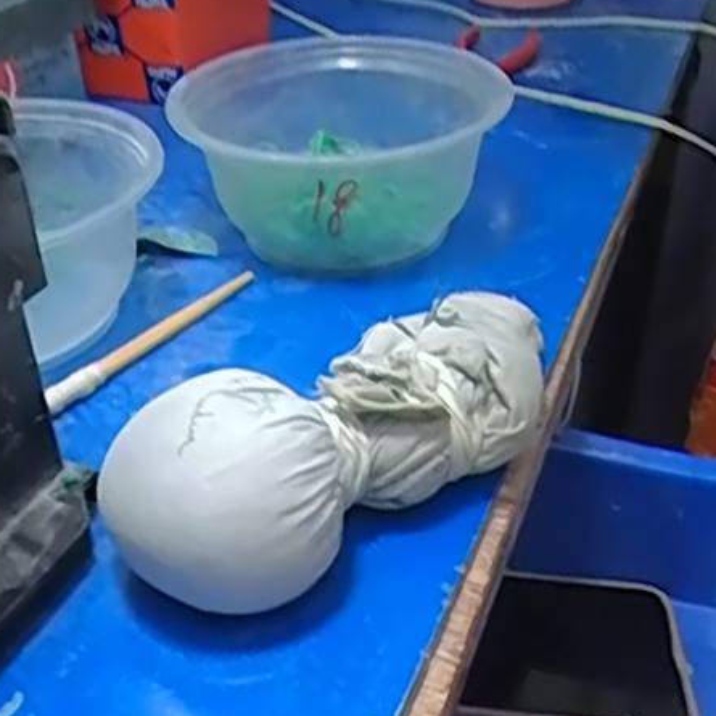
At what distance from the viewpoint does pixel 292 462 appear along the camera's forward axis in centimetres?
23.2

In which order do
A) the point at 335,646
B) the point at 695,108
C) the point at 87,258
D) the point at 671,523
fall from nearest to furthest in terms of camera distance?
the point at 335,646
the point at 87,258
the point at 671,523
the point at 695,108

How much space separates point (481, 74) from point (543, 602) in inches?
9.12

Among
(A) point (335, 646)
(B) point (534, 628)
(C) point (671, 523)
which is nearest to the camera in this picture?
(A) point (335, 646)

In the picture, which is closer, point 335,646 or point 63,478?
point 335,646

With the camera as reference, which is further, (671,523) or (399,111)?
(399,111)

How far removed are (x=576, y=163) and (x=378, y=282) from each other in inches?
5.82

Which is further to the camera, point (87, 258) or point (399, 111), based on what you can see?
point (399, 111)

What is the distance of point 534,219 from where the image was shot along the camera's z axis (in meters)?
0.430

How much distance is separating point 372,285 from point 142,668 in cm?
18.7

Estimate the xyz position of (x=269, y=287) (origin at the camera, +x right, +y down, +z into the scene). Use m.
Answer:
(-0.035, -0.028, 0.383)

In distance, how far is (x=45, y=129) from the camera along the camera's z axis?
388 millimetres

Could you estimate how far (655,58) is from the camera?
0.577 m

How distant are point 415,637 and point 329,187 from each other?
0.564ft

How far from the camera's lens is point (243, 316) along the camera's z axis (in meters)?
0.365

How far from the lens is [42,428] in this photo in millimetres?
263

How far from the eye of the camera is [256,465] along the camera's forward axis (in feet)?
0.750

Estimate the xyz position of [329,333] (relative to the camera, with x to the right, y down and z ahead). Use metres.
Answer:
(-0.011, -0.009, 0.357)

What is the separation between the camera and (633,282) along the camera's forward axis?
38.91 inches

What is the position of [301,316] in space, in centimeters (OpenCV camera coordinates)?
(-2.1, -1.6, 36.5)

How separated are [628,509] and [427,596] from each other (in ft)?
0.582

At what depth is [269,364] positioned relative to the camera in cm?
34.4

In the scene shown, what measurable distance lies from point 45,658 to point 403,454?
103 millimetres
